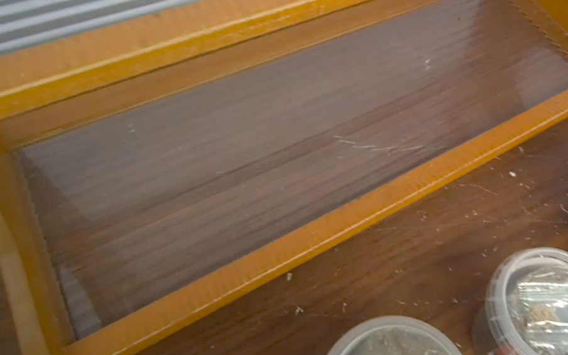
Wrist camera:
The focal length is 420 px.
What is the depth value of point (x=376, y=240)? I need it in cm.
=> Depth: 29.9 centimetres.
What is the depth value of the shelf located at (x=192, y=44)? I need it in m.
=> The depth is 0.182 metres.
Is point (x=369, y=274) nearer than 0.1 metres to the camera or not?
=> No.
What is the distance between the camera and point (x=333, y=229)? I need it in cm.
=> 28.4 centimetres, roughly.
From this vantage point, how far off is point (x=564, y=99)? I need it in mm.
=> 327 millimetres or so.
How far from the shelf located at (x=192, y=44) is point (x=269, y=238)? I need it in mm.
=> Around 150 millimetres.
